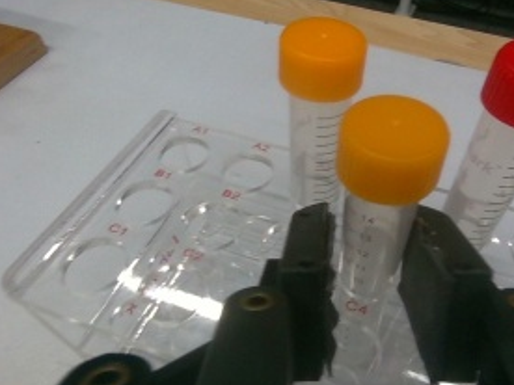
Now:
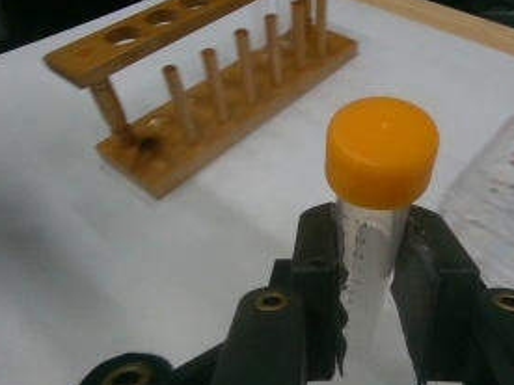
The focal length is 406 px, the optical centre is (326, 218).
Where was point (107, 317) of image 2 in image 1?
out of view
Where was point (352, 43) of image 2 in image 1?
[32, 36]
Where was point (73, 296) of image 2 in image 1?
out of view
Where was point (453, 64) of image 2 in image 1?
[181, 42]
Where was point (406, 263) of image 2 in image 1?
on the gripper
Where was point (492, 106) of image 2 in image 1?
[229, 89]
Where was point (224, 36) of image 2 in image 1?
out of view
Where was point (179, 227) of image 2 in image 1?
out of view
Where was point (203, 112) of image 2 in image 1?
out of view
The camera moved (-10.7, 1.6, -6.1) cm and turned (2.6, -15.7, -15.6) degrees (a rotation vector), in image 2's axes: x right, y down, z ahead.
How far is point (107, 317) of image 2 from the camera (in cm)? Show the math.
Match in image 1: out of view, so can't triangulate
Estimated depth ≈ 22.3 cm
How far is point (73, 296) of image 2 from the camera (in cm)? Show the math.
Match in image 1: out of view, so can't triangulate
Estimated depth ≈ 23.1 cm
